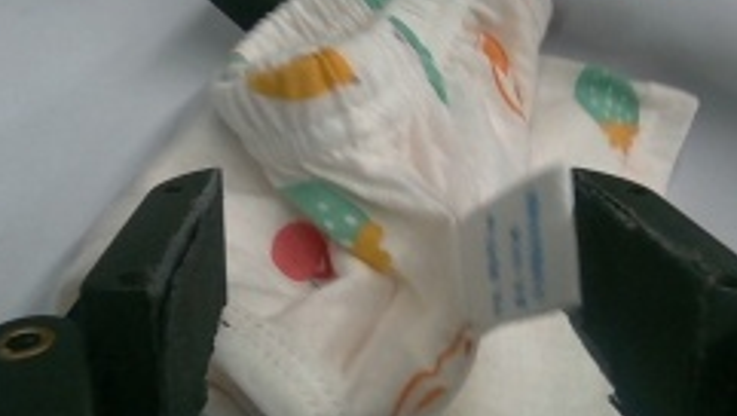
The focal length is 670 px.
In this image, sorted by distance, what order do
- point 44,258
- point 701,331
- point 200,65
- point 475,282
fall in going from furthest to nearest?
point 200,65, point 44,258, point 475,282, point 701,331

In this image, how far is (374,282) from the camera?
0.12 metres

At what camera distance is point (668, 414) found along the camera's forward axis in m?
0.07

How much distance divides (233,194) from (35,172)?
5.5 centimetres

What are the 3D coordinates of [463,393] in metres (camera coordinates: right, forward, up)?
(0.020, 0.142, -0.039)

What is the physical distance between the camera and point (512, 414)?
0.467 feet

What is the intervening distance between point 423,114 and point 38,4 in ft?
0.40

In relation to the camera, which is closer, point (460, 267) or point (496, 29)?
point (460, 267)

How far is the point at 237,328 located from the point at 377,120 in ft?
0.15

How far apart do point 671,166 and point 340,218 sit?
145 millimetres

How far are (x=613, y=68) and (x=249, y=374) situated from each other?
0.673ft

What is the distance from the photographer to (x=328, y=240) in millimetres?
118

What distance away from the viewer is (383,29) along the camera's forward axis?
14.3 centimetres

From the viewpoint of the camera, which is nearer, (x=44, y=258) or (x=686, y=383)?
(x=686, y=383)

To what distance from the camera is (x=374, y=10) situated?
15.7 centimetres

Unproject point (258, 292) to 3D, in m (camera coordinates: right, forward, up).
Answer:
(-0.018, 0.108, -0.014)

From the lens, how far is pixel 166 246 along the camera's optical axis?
0.07m

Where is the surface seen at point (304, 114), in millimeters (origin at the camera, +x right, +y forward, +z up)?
(-11, 113, 16)

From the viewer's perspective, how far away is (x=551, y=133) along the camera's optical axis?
207 millimetres

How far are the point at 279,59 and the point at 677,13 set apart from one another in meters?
0.25

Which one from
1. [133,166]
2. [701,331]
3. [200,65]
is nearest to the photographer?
[701,331]

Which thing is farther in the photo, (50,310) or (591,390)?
(591,390)

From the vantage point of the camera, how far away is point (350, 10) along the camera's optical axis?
154mm
